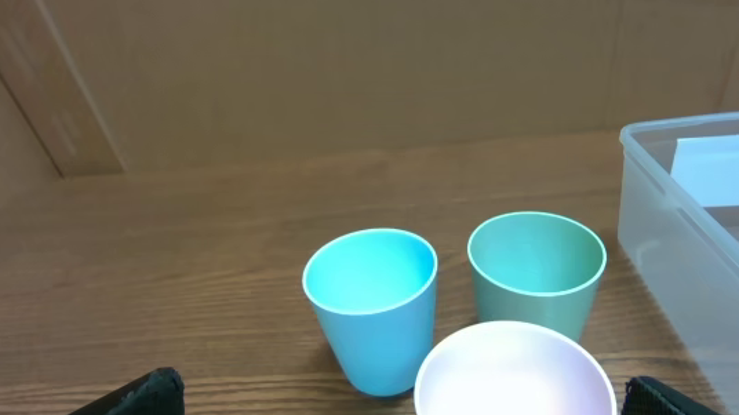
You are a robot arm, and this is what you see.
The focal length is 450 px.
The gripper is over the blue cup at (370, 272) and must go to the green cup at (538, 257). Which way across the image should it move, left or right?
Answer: right
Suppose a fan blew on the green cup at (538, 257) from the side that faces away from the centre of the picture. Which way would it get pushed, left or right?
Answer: left
